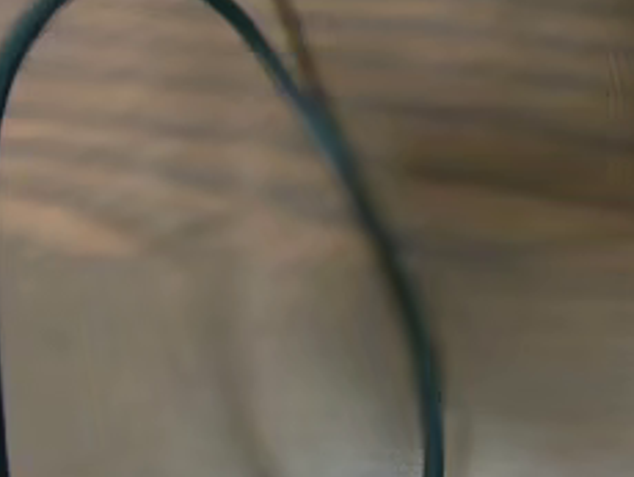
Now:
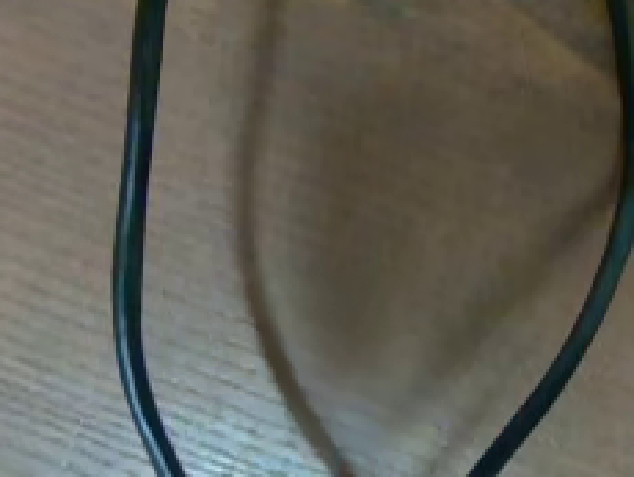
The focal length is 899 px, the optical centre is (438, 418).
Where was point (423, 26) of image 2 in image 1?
[203, 249]
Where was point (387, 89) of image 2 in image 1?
[188, 309]
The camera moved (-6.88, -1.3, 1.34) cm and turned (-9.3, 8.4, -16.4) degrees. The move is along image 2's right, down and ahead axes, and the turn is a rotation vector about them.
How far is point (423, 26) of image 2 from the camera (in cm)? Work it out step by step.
In image 1: (203, 249)
Lens distortion: small
With the camera's turn undone = (203, 249) rotated by (9.3, -8.4, 16.4) degrees = (127, -6)
Parallax in x = 127 − 423 = -296 px
Pixels from centre = 127 − 438 = -311 px
Depth = (focal length × move right − pixels from centre × move ahead) ÷ parallax = (899 × (-6.88) − (-311) × 1.34) ÷ (-296) = (-6185.12 − (-416.74)) ÷ (-296) = -5768.38 ÷ (-296) = 19.5 cm
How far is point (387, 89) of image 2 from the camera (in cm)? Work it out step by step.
In image 1: (188, 309)
Lens distortion: small
With the camera's turn undone = (188, 309) rotated by (9.3, -8.4, 16.4) degrees = (95, 55)
Parallax in x = 95 − 387 = -292 px
Pixels from centre = 95 − 438 = -343 px
Depth = (focal length × move right − pixels from centre × move ahead) ÷ parallax = (899 × (-6.88) − (-343) × 1.34) ÷ (-292) = (-6185.12 − (-459.62)) ÷ (-292) = -5725.5 ÷ (-292) = 19.6 cm
